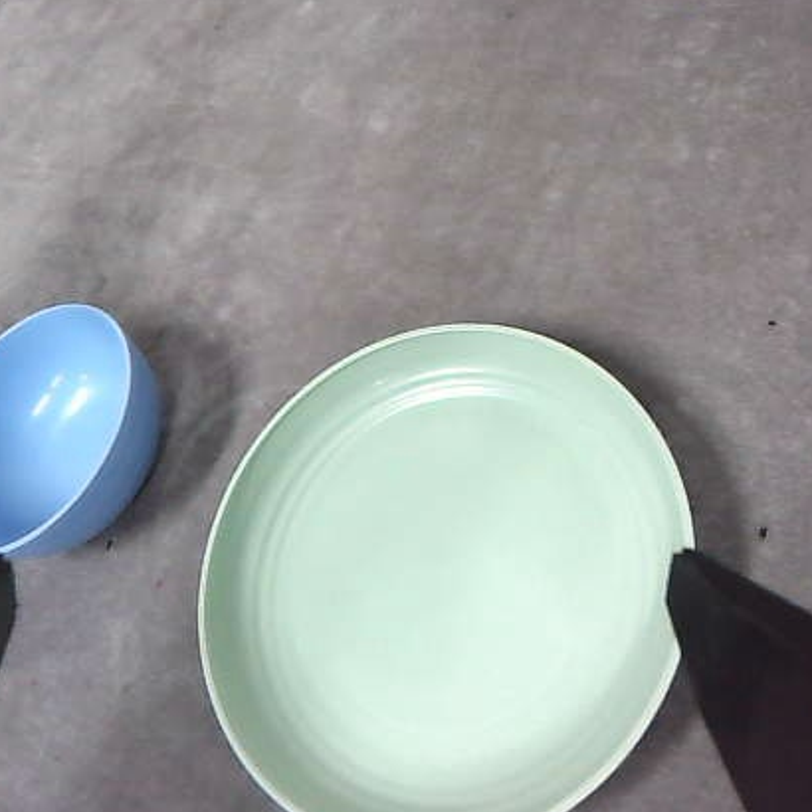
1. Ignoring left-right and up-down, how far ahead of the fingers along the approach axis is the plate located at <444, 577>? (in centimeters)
Around 19.4cm forward.
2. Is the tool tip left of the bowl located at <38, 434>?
Nope
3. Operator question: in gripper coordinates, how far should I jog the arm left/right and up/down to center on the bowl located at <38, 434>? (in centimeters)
Shift 17.0cm to the left and 14.7cm down.
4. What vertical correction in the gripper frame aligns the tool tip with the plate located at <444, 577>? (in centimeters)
It's 13.3cm down in the gripper's frame.
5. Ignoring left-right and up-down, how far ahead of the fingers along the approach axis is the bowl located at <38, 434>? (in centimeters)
That'd be 35.2cm.
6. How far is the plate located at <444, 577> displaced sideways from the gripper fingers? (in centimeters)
Should be 4.1cm to the right.
